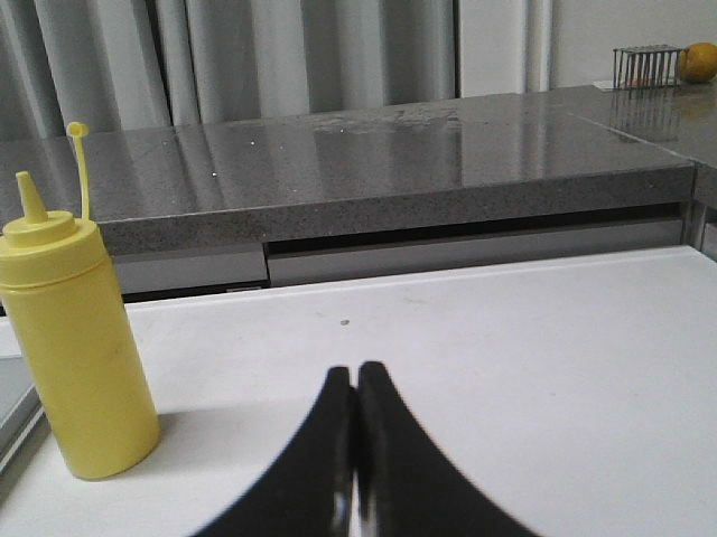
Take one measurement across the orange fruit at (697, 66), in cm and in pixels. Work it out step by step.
True span ≈ 6.6 cm
Edge pixels: (697, 44), (697, 82)
Apparent span = 82 − 44 = 38 px
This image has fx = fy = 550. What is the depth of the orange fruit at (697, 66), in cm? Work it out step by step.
Depth = focal length × true span ÷ apparent span = 550 × 6.6 ÷ 38 = 95.5 cm
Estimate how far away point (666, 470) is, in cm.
32.9
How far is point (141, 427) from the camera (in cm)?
37.6
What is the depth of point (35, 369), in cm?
33.9
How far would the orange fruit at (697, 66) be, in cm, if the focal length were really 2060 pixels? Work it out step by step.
Depth = focal length × true span ÷ apparent span = 2060 × 6.6 ÷ 38 = 357.8 cm
